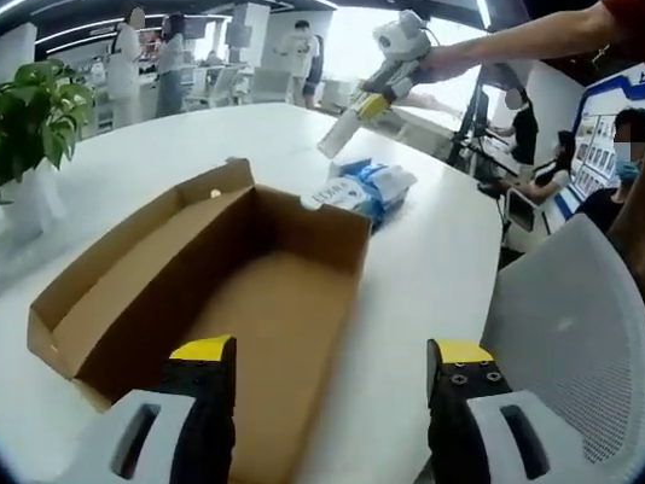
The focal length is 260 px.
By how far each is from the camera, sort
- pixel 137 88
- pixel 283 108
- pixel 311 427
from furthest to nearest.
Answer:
pixel 137 88 → pixel 283 108 → pixel 311 427

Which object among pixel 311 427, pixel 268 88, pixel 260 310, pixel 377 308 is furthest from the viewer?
pixel 268 88

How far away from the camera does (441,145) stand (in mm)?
2257

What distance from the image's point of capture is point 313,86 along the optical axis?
10.847ft

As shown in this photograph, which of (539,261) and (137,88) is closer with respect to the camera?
(539,261)

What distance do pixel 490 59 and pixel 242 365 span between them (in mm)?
549

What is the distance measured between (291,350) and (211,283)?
0.116 m

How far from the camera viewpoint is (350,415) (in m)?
0.198

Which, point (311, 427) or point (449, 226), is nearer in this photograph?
point (311, 427)

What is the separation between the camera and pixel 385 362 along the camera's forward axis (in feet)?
0.817

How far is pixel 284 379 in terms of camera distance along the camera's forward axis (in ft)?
0.700

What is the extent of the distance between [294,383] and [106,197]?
0.475 m

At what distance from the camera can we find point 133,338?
0.495ft

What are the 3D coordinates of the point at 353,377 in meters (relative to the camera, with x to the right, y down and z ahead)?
(0.031, 0.136, 0.231)

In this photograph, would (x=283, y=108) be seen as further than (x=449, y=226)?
Yes

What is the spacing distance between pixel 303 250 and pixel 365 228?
0.091m

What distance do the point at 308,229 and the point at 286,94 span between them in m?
3.244

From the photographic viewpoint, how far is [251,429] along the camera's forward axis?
16.9cm

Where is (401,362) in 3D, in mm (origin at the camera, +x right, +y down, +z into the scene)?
(87, 134, 251)

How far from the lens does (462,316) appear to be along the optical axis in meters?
0.317

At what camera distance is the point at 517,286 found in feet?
1.087

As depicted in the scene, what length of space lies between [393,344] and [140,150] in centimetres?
73.8

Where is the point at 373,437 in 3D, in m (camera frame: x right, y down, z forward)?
(0.047, 0.181, 0.182)
